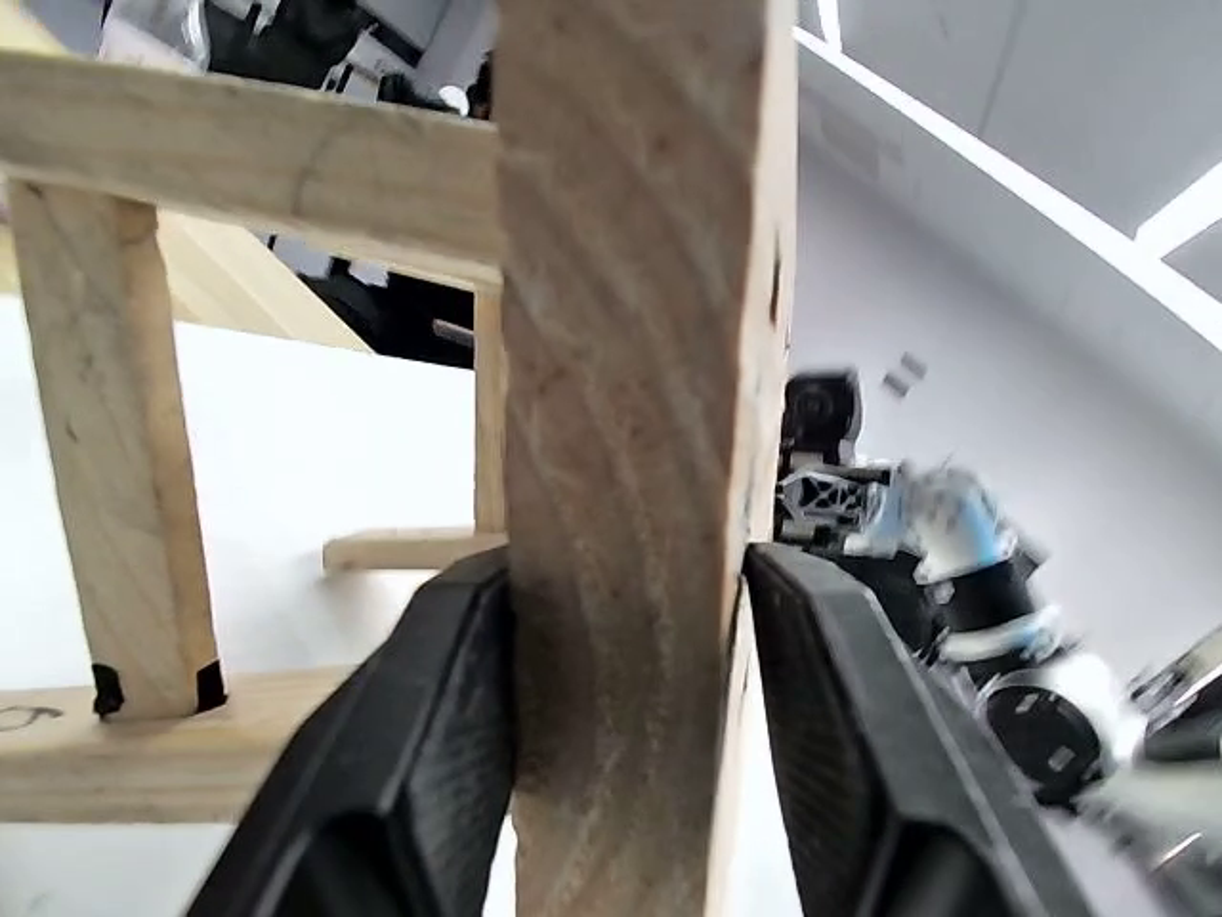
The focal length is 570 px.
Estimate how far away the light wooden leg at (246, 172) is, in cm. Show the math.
Actual size ≈ 2.1 cm
Endpoints: (238, 223), (262, 84)
Size in the image = √((262 - 238)² + (223 - 84)²) = 141 px
Depth = focal length × actual size / size in the image = 570 × 2.1 / 141 = 8.5 cm
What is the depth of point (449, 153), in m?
0.088
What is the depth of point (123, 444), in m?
0.108
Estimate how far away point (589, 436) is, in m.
0.073
